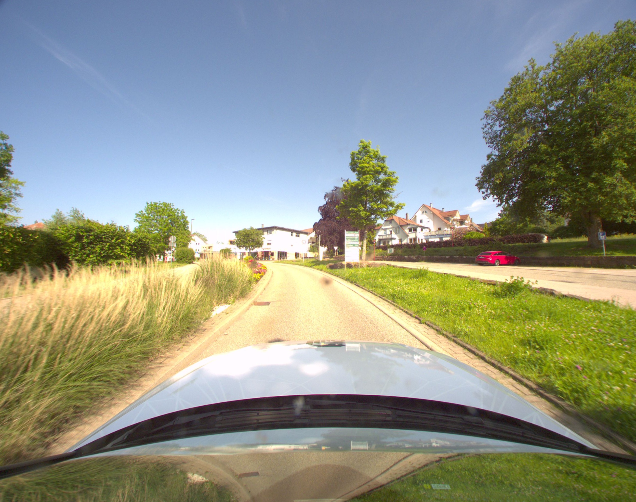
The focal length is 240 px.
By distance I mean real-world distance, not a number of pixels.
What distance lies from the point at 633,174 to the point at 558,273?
36.9 ft

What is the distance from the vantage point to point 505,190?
85.6ft

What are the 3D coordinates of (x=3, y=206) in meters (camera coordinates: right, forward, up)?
(-11.35, 8.48, 1.51)

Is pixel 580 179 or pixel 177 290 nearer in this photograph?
pixel 177 290

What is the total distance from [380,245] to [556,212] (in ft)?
128

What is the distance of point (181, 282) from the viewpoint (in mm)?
4075

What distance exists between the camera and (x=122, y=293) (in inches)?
105

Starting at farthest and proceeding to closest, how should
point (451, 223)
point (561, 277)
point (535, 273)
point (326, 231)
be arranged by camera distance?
point (451, 223), point (326, 231), point (535, 273), point (561, 277)

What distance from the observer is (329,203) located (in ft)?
187

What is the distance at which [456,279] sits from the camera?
839 cm

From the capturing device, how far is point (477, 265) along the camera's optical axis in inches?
925

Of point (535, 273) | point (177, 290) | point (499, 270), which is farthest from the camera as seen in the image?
point (499, 270)

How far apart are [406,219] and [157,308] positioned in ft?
217

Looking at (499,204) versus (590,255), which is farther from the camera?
(499,204)

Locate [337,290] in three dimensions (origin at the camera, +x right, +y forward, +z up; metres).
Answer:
(0.58, 9.52, -1.60)

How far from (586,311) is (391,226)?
58.7 m

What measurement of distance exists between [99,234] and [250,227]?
47.5 meters

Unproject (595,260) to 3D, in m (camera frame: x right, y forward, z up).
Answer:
(21.71, 18.95, -0.84)

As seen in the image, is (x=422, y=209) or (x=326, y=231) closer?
(x=326, y=231)

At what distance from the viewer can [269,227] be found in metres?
64.3

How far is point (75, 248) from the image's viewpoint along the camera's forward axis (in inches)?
482

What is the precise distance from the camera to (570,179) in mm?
19703

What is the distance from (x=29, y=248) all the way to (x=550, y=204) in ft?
121
